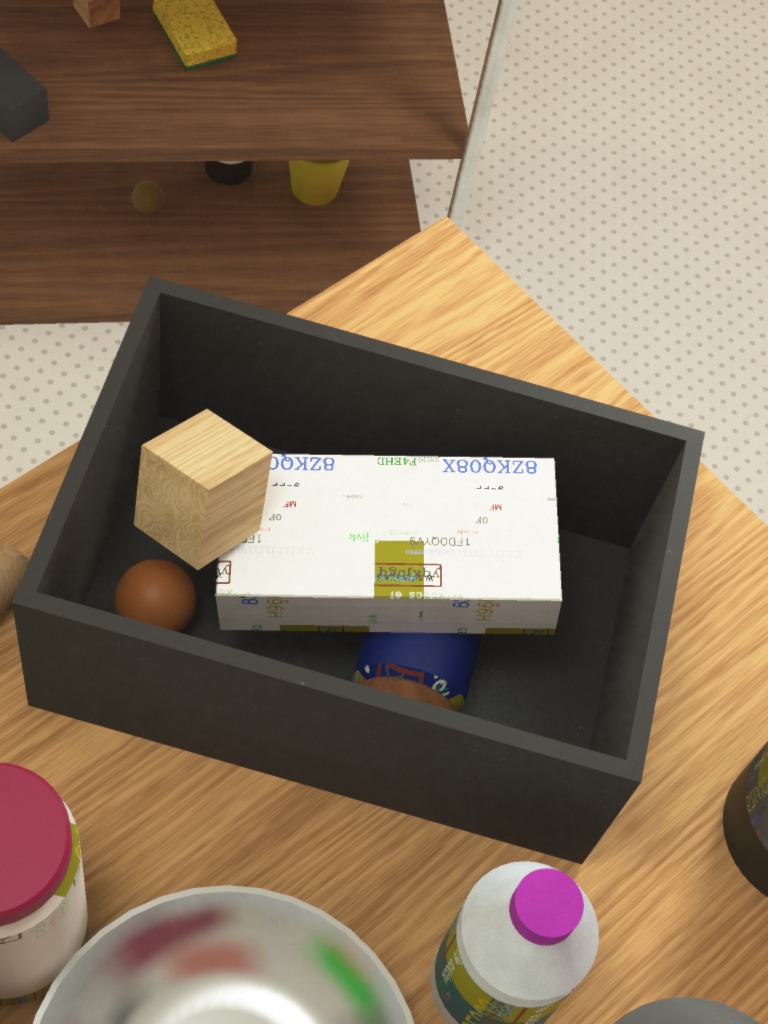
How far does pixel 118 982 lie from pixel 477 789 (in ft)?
0.637

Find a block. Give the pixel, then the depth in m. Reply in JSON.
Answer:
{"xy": [202, 488], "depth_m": 0.769}

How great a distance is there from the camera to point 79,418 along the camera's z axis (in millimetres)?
1891

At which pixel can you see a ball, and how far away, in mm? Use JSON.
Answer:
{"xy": [156, 595], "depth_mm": 856}

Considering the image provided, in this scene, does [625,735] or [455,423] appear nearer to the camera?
[625,735]

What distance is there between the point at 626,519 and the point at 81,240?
1227 millimetres

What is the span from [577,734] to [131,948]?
263 millimetres

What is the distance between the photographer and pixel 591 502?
3.028 ft

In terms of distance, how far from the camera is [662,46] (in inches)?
90.89

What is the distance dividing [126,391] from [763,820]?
386 mm

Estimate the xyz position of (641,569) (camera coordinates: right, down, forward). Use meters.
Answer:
(0.137, 0.031, 0.883)

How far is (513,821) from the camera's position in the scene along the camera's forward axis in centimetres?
83.2

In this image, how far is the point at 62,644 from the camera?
2.582 ft

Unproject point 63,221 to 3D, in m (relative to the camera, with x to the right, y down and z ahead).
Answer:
(-0.389, -0.353, 2.009)

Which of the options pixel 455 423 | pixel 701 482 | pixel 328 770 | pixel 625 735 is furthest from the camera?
pixel 701 482

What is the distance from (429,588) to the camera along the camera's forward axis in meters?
0.814

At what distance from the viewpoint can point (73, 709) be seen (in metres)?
0.853

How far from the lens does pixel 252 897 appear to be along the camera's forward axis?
0.795 m

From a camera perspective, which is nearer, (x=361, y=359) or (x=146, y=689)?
(x=146, y=689)
